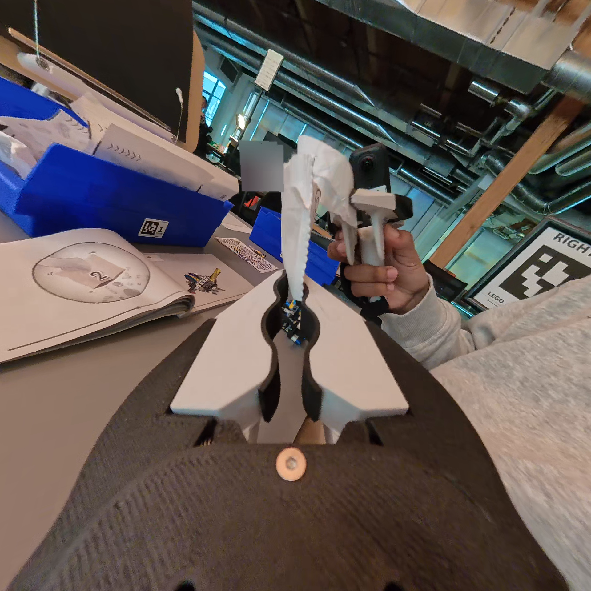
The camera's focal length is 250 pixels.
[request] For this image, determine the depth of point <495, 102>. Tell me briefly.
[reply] That's 2.36 m.
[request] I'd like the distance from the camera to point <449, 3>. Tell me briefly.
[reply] I'd estimate 1.99 m.
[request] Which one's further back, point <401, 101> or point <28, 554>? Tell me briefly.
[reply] Point <401, 101> is further.
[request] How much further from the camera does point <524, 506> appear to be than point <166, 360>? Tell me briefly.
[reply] My estimate is 0.06 m.
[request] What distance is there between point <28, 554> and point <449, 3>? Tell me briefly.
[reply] Estimated: 3.38 m.
